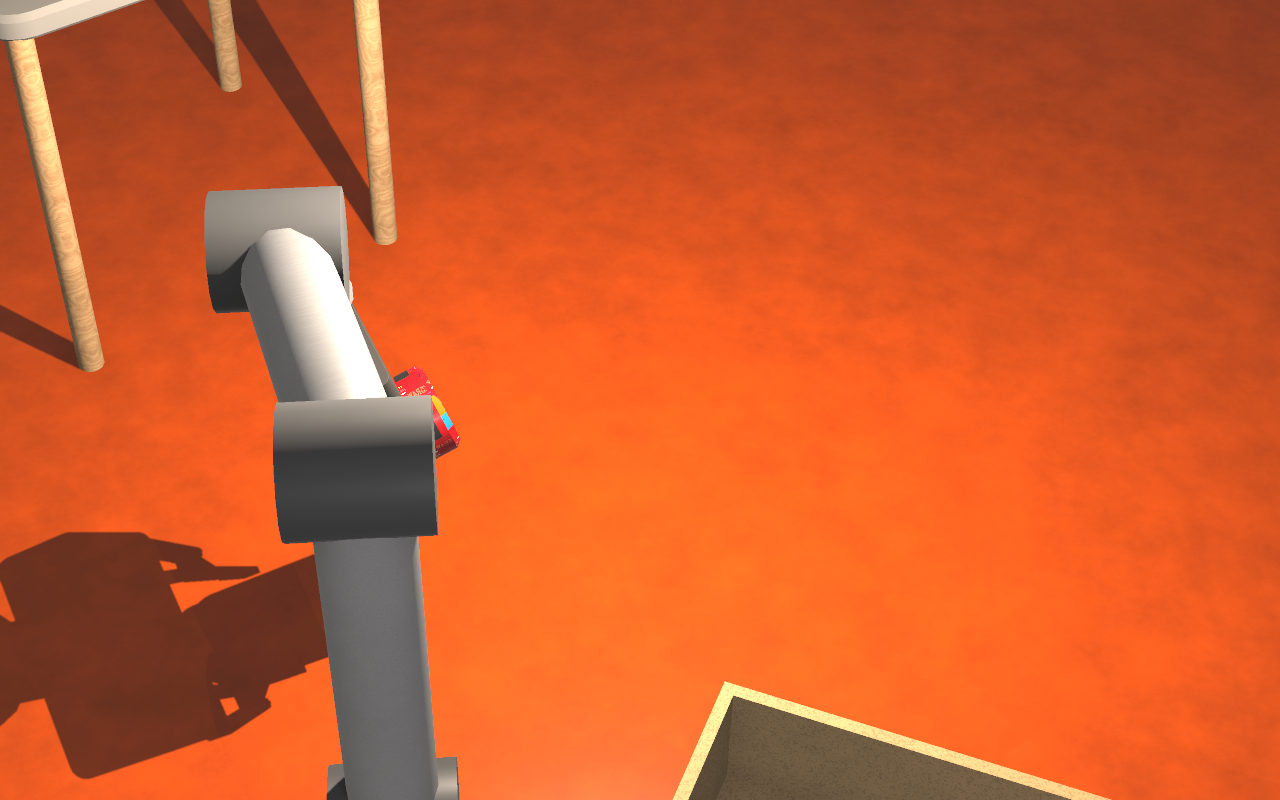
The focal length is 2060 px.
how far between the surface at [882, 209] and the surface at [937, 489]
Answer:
1.5 feet
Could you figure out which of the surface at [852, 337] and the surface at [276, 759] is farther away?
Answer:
The surface at [852, 337]
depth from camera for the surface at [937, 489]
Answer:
7.1 feet
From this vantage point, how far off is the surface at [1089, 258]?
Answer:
8.0 feet
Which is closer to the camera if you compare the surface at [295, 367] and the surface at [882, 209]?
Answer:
The surface at [295, 367]
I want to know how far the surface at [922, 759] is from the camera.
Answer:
5.8 feet
